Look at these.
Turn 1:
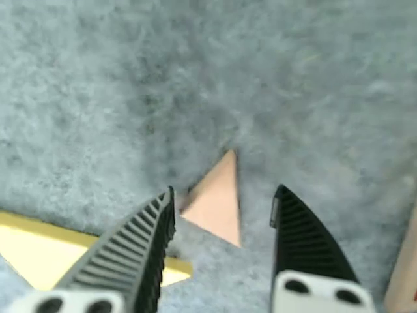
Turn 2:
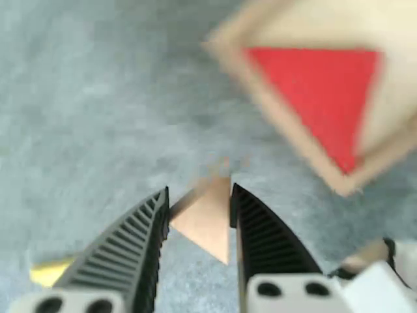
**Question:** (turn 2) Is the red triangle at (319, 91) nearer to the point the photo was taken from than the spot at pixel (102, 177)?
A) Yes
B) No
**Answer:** A

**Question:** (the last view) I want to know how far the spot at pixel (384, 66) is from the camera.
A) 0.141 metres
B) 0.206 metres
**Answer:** A

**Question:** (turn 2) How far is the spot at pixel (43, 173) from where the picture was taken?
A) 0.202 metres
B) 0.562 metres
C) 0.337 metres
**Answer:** A

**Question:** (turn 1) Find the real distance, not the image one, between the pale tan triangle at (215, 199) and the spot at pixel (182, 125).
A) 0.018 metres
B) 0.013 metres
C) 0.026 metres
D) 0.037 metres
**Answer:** D

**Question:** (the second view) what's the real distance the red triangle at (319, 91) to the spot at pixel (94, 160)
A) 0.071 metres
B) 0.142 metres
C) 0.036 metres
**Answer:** B

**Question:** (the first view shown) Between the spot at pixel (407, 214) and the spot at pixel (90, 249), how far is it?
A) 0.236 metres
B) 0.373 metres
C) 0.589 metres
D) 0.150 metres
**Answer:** D

